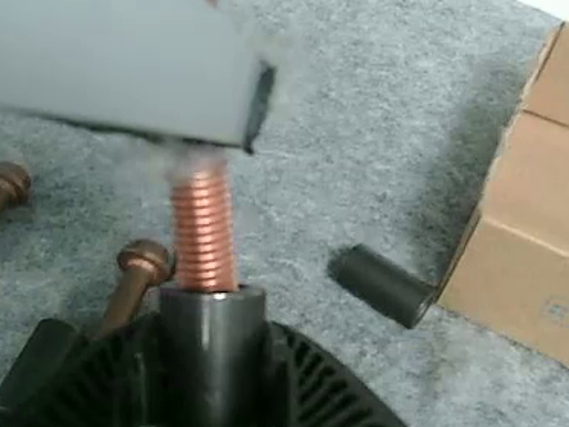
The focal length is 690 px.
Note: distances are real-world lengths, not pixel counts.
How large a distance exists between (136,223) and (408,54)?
0.197 metres

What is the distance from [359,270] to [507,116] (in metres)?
0.152

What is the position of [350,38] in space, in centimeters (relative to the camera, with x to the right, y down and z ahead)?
(3.7, -9.9, 39.1)

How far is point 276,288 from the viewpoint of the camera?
26.0 cm

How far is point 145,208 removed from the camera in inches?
10.94

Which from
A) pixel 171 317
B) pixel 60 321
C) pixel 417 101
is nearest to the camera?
pixel 171 317

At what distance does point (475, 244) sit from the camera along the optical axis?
23.8cm

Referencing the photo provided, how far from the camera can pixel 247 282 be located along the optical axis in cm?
25.9

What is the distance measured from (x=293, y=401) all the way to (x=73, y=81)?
59mm

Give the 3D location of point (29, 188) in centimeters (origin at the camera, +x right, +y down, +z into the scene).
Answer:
(-10.4, -1.0, 27.5)

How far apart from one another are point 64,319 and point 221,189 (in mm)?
141

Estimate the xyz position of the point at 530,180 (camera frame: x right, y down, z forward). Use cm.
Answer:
(11.4, -1.5, 32.5)

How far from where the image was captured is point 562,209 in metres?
0.314

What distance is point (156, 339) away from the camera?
0.383 feet

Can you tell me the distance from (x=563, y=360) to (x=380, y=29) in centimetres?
22.2

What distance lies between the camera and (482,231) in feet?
0.766

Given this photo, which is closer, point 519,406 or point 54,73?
point 54,73

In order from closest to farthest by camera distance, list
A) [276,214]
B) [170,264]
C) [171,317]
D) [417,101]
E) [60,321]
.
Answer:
[171,317] < [60,321] < [170,264] < [276,214] < [417,101]

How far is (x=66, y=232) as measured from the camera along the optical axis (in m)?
0.263

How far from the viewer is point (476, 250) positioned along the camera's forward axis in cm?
24.0

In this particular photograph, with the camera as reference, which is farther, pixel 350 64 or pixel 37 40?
pixel 350 64

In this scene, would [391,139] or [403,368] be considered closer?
[403,368]

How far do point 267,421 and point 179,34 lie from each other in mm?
68
